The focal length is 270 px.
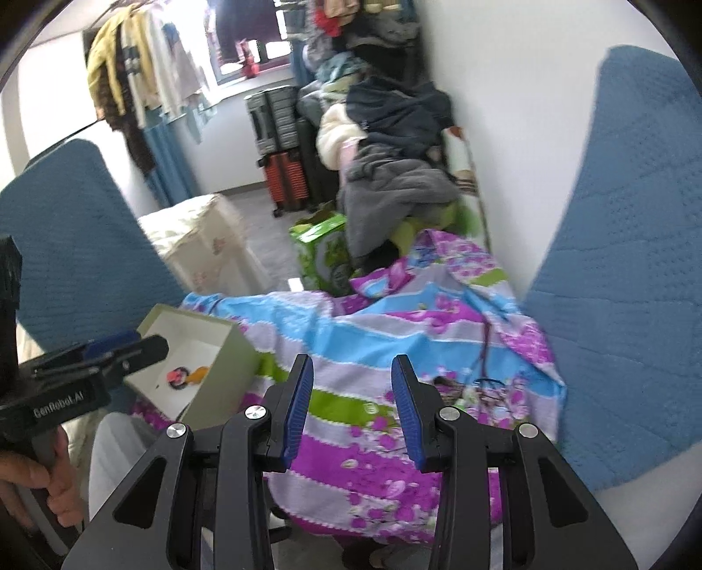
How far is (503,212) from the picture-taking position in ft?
2.007

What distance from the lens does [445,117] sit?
821 mm

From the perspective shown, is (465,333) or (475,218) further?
(475,218)

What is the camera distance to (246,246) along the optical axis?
916 mm

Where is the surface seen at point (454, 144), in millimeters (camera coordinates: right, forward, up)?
(362, 768, 509)

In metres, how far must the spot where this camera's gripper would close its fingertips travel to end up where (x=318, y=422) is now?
0.274

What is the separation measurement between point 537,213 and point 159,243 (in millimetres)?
912

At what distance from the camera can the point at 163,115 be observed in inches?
47.80

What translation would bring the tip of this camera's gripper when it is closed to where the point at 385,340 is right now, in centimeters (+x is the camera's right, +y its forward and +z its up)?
(6.1, 32.0, -4.5)

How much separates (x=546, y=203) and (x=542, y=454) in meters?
0.533

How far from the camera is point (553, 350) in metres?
0.308

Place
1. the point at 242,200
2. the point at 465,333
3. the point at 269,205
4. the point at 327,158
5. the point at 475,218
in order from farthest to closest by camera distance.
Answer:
1. the point at 242,200
2. the point at 269,205
3. the point at 327,158
4. the point at 475,218
5. the point at 465,333

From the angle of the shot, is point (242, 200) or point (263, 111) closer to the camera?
point (263, 111)

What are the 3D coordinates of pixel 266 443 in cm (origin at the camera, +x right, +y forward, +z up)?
(-2.3, 6.5, -4.3)

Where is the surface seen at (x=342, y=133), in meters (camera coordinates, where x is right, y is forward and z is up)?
(-0.025, 0.954, 0.648)

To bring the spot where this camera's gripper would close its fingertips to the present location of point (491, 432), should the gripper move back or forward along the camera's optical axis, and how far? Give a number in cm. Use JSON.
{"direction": "back", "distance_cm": 6.3}

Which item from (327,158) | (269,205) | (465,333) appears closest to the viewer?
(465,333)

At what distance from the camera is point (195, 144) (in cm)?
188.1

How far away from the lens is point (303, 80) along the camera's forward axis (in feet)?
4.562

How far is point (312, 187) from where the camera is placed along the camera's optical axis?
59.39 inches

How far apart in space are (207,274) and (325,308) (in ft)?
1.434

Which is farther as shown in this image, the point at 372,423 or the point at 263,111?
the point at 263,111

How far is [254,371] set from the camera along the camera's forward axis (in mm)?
419

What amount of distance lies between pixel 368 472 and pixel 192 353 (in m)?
0.412

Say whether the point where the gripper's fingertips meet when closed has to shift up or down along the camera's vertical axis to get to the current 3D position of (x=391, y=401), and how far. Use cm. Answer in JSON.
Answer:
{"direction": "down", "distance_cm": 12.3}

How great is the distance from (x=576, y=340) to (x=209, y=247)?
898 mm

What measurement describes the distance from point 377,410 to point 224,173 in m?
2.487
